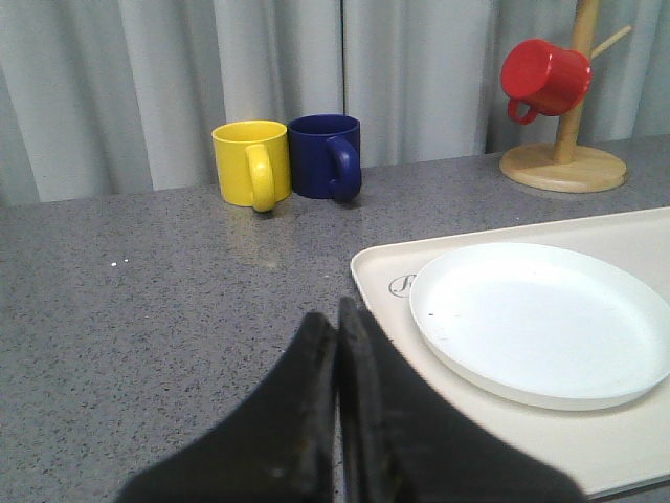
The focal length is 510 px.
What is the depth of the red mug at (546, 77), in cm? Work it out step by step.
Physical span ≈ 8.5 cm
Endpoints: (538, 38), (554, 114)
Apparent span = √((554 - 538)² + (114 - 38)²) = 78 px
Distance from the camera = focal length × physical span / apparent span = 510 × 8.5 / 78 = 55.6 cm
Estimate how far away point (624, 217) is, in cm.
52.2
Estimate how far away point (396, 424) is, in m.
0.07
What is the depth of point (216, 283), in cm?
46.6
